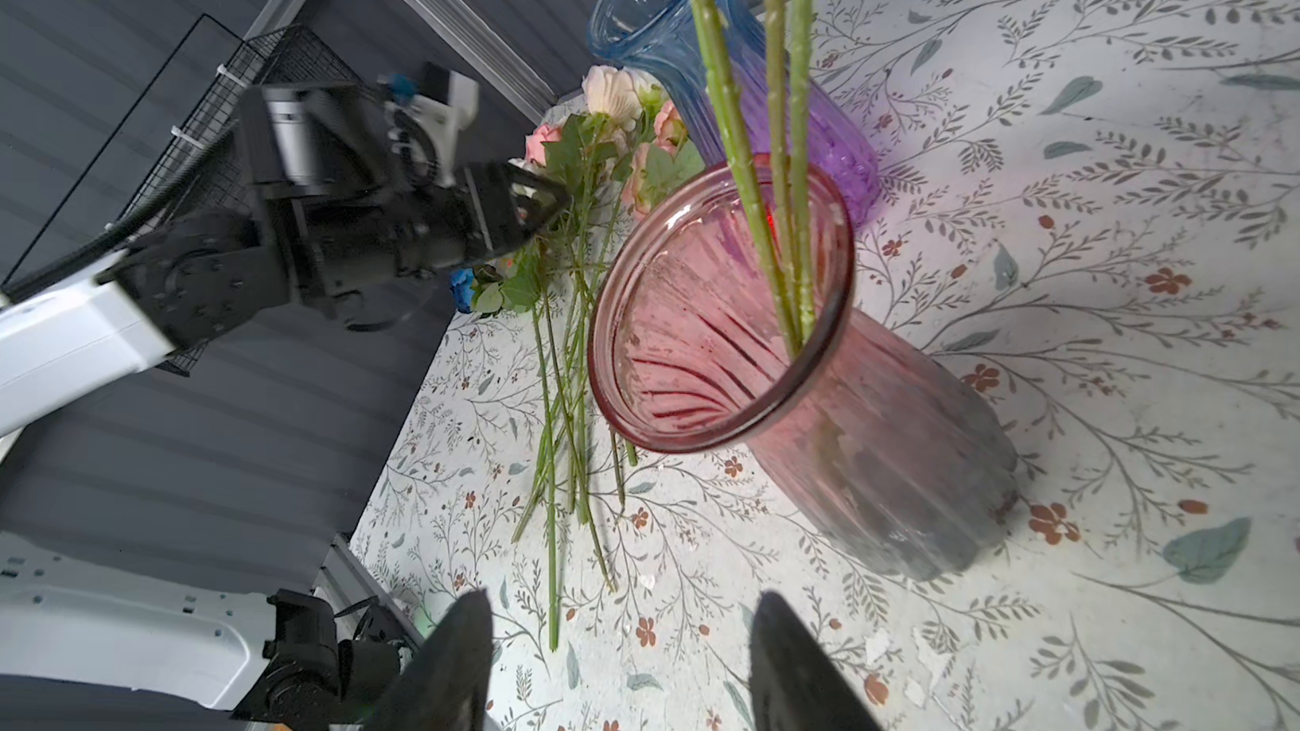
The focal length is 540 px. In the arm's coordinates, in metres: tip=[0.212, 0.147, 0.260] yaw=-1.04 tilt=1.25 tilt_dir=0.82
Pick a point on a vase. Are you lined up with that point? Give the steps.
Vase: at (879, 442)
Spot straight below the gripper: (973, 712)
Gap right in the image ≈ 0.025 m (measured parallel to the ground, though from here the point appears left of the landing spot)
Gap up in the image ≈ 0.070 m
Image right, in the arm's axes = (cos(yaw), sin(yaw)) = (cos(-1.04), sin(-1.04)) = (0.506, -0.862)
Image up, in the arm's axes = (-sin(yaw), cos(yaw)) = (0.862, 0.506)
Move = gap right × image right + gap up × image up = 0.025 × (0.506, -0.862) + 0.070 × (0.862, 0.506) = (0.073, 0.014) m
Goal = tip + move = (0.212, 0.147) + (0.073, 0.014) = (0.285, 0.161) m
Distance to move = √(0.073² + 0.014²) = 0.074 m
Lined up (within 0.02 m)? 0.074 ≥ 0.02, so no
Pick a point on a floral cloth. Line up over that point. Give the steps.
Floral cloth: at (1118, 71)
Spot straight below the gripper: (973, 712)
Gap right in the image ≈ 0.193 m
Gap up in the image ≈ 0.287 m
Image right, in the arm's axes = (cos(yaw), sin(yaw)) = (cos(-1.04), sin(-1.04)) = (0.506, -0.862)
Image up, in the arm's axes = (-sin(yaw), cos(yaw)) = (0.862, 0.506)
Move = gap right × image right + gap up × image up = 0.193 × (0.506, -0.862) + 0.287 × (0.862, 0.506) = (0.345, -0.021) m
Goal = tip + move = (0.212, 0.147) + (0.345, -0.021) = (0.557, 0.126) m
Distance to move = √(0.345² + (-0.021)²) = 0.346 m
Lined up already (within 0.02 m)? 0.346 ≥ 0.02, so no
